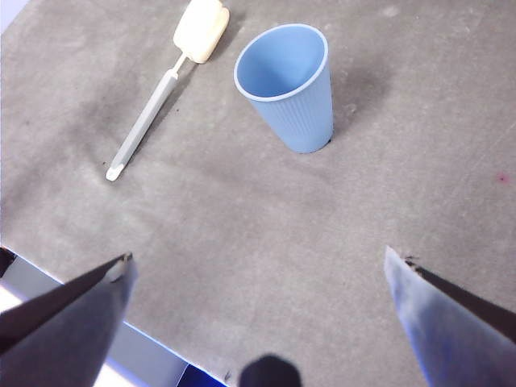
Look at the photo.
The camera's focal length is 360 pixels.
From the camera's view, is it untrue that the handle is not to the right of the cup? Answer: No.
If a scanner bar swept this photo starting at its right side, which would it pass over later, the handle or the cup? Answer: The handle.
